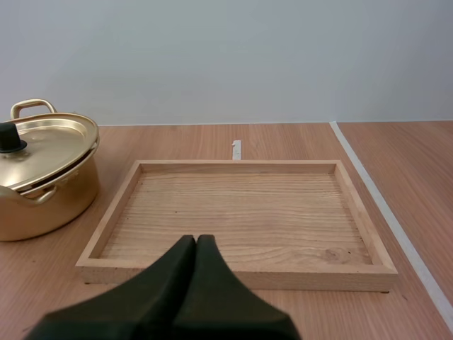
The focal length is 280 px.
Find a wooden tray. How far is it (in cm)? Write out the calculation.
Location: (291, 226)
Edge pixels: (100, 221), (374, 226)
Size in the image = sqrt((374 - 100)^2 + (226 - 221)^2) = 274 px
Physical size ≈ 26.1 cm
Depth = focal length * physical size / size in the image = 280 * 26.1 / 274 = 26.7 cm
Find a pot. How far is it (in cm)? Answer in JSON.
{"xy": [49, 180], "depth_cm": 25.1}
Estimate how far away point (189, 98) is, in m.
0.46
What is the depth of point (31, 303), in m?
0.23
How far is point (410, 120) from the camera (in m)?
0.47
